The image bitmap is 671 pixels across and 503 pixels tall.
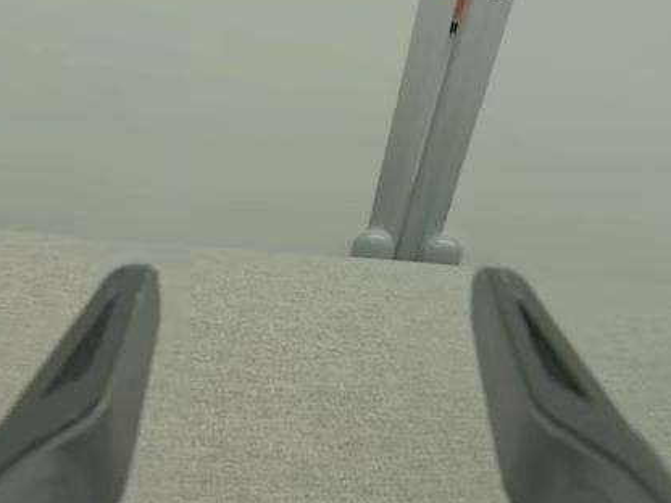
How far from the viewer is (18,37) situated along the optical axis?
0.608m

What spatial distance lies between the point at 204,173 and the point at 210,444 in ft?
1.478

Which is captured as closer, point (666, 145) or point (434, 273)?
point (434, 273)

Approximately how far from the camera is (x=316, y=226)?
2.409 ft

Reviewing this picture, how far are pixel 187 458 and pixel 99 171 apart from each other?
0.464 meters

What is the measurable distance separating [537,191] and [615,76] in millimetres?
121

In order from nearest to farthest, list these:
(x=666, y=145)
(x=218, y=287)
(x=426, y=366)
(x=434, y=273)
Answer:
(x=426, y=366) → (x=218, y=287) → (x=434, y=273) → (x=666, y=145)

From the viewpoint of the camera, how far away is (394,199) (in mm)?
735

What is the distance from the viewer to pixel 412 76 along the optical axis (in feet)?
2.222

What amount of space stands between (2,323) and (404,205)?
1.574 feet

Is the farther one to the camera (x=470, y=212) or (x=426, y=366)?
(x=470, y=212)

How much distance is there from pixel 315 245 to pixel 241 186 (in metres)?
0.093

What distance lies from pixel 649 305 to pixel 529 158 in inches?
12.27

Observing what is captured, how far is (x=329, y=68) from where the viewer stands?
0.660m

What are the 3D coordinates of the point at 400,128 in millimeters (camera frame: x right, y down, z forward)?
(58, -110, 699)

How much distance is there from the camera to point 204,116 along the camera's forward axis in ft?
2.179

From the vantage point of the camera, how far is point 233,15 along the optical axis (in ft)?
2.058

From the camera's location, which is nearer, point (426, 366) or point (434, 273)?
point (426, 366)

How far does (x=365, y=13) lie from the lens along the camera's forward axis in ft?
2.108

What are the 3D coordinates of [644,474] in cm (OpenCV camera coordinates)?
(2.9, 2.1, 7.6)

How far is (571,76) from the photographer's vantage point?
0.698m

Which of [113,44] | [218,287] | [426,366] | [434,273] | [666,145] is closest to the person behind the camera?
[426,366]

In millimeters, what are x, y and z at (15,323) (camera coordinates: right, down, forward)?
(-128, 29, 308)
